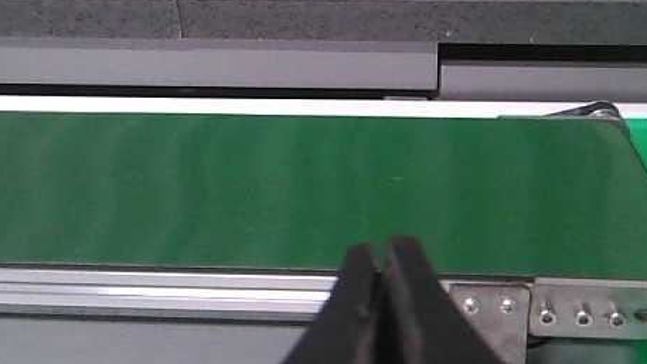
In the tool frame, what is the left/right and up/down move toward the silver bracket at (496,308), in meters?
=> Go 0.047 m to the right and 0.116 m down.
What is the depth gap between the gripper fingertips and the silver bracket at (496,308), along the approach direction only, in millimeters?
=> I'd say 152 mm.
